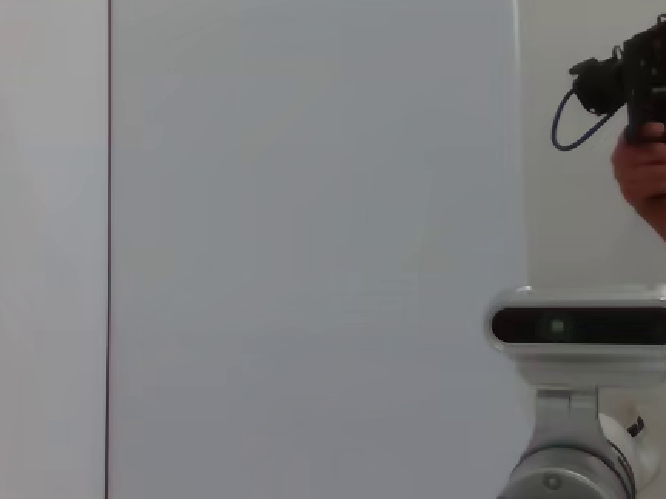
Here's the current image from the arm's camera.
[request] How much larger is the depth of pixel (611,2) than that of pixel (258,461)?
[reply] 33.7 inches
[request] Pixel (57,324) — depth?
[reply] 30.7 inches
[request] Report the depth value at pixel (42,26).
[reply] 31.1 inches
